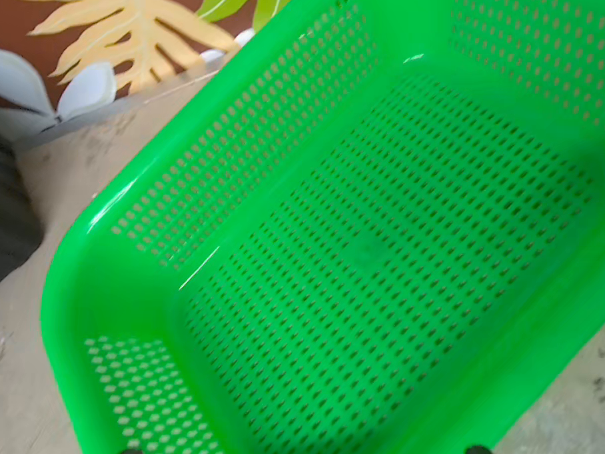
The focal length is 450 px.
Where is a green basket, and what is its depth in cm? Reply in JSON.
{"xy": [348, 265], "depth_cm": 33.1}
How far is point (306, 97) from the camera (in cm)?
35.5
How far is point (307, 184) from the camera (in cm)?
37.3
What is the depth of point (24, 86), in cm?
52.4
